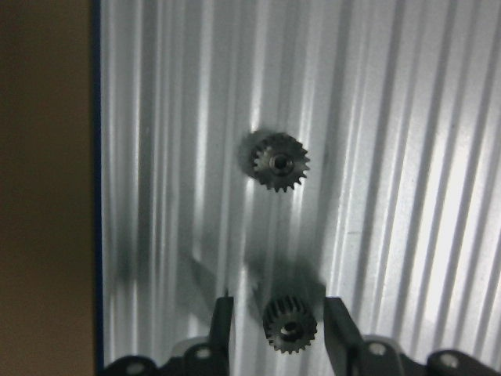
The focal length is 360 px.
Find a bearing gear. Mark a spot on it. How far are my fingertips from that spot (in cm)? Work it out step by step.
Where the fingertips would meet: pixel (278, 319), depth ≈ 16.0 cm
Bearing gear: pixel (290, 324), depth ≈ 15.3 cm
Forward = object depth − fingertip depth = 15.3 − 16.0 = -0.7 cm
Right of the fingertips ≈ 0.4 cm
Down from the fingertips ≈ 0.0 cm
Straight-line distance = √(forward² + right² + down²) = √((-0.7)² + 0.4² + 0.0²) = 0.8 cm
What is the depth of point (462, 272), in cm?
16.4
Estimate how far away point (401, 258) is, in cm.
16.1
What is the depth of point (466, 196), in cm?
15.7
